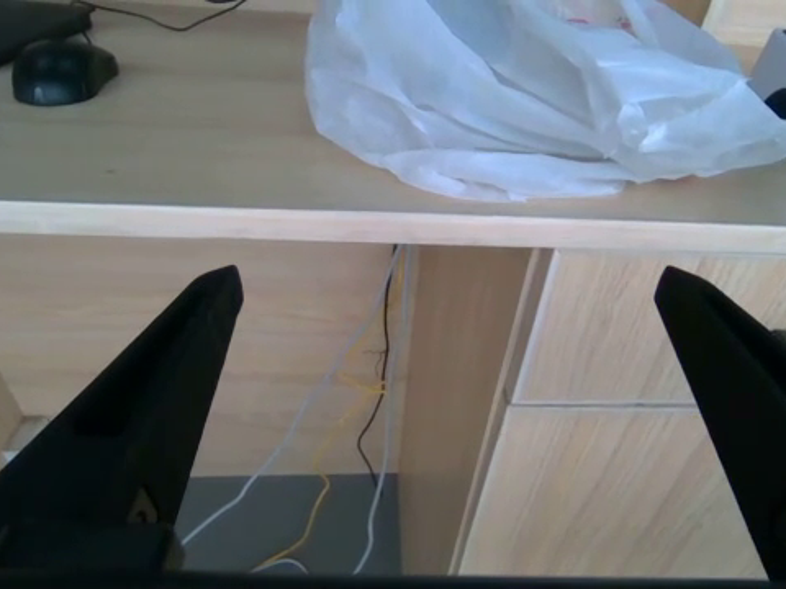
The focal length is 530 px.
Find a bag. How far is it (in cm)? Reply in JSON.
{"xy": [510, 98], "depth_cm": 27.0}
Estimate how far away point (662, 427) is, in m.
0.411
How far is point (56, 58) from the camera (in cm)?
36.2
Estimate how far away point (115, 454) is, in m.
0.074
